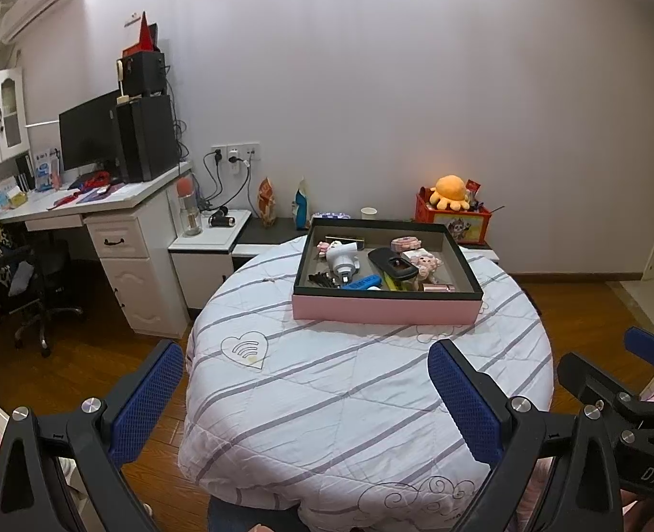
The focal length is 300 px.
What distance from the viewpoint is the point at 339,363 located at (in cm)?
36.1

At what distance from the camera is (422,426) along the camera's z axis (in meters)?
0.280

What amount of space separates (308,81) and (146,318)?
1.328 meters

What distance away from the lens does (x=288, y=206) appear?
1457mm

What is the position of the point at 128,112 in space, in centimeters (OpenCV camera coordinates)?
(-78.8, -61.7, 87.0)

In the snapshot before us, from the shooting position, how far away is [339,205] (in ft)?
4.742

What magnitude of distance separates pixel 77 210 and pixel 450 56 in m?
1.771

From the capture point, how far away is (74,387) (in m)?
0.921

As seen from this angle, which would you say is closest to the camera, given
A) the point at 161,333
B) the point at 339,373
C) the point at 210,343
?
the point at 339,373

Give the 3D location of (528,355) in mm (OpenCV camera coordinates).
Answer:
(299, 132, 348)

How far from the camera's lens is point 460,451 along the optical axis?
0.247m

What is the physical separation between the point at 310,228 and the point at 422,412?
14.98 inches

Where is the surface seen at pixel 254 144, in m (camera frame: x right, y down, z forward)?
(-0.338, -0.575, 1.289)

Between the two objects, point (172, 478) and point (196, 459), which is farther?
point (172, 478)

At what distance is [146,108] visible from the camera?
3.023 feet

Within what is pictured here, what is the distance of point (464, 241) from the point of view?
1.260 metres

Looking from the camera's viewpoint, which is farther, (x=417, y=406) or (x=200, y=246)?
(x=200, y=246)

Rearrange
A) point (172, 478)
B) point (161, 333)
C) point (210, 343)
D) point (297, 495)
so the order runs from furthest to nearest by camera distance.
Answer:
point (161, 333) > point (172, 478) > point (210, 343) > point (297, 495)

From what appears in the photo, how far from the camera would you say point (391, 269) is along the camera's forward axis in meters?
0.461

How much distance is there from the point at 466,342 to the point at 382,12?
133.3cm

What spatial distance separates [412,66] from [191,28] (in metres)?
1.052

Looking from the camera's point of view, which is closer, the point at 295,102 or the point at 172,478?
the point at 172,478

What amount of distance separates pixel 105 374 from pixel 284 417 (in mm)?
1281
